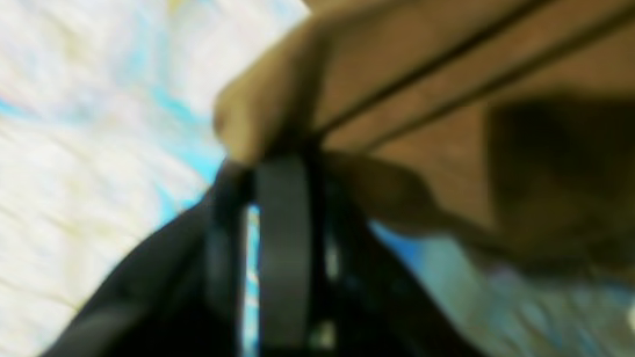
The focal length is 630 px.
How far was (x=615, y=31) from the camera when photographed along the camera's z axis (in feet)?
0.546

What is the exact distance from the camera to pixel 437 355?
7.1 cm

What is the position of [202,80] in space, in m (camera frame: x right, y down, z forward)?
(-0.038, -0.031, 0.205)

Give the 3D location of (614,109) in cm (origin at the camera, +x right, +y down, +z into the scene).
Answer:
(7.6, -1.7, 16.9)

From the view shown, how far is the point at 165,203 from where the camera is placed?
215mm

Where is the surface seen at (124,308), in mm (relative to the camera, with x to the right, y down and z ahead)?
(-25, 17, 78)

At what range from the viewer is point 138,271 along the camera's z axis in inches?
3.40

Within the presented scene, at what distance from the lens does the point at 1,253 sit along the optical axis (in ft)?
0.762

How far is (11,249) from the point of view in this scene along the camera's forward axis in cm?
23.1

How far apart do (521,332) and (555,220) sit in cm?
3.7

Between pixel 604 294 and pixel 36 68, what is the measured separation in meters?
0.198

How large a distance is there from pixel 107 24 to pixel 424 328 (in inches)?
6.82

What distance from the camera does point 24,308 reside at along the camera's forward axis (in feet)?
0.765

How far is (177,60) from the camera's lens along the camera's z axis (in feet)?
0.679

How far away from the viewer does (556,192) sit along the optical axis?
0.566 ft

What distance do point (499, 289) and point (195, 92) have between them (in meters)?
0.113
